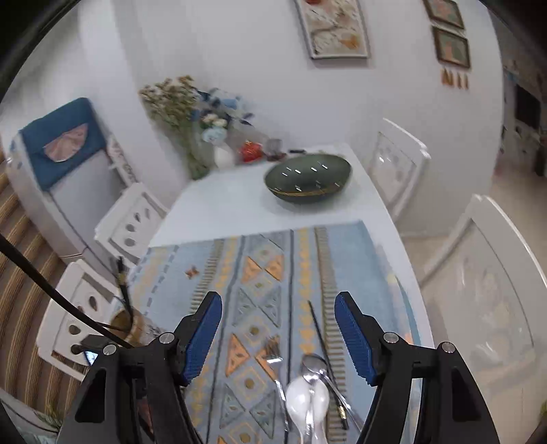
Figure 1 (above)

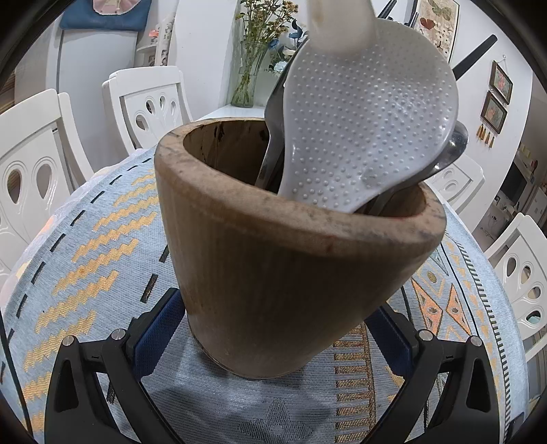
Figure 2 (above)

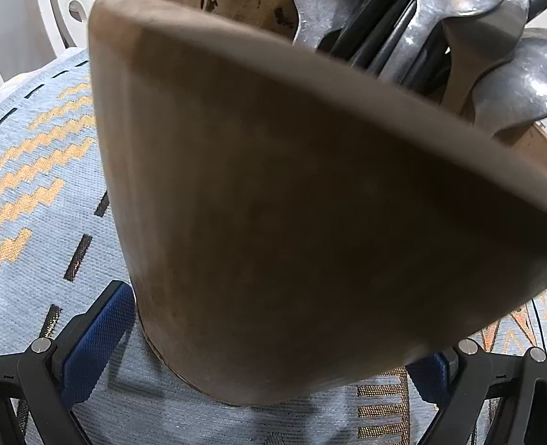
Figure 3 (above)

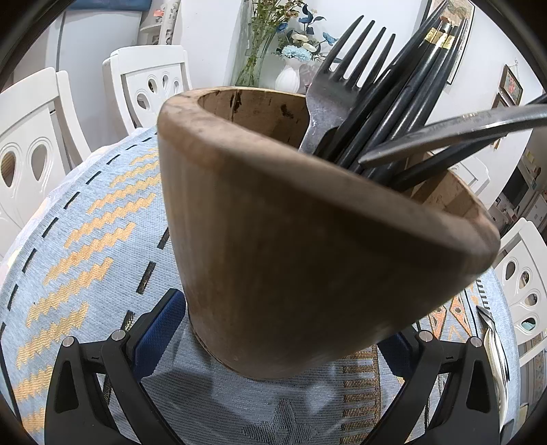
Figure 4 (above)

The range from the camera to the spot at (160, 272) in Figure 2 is 15.2 cm.
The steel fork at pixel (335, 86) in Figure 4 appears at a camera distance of 6.8 cm.
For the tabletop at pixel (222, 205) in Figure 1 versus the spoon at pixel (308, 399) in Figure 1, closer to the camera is the spoon.
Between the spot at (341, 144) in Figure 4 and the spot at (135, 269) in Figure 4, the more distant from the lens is the spot at (135, 269) in Figure 4.
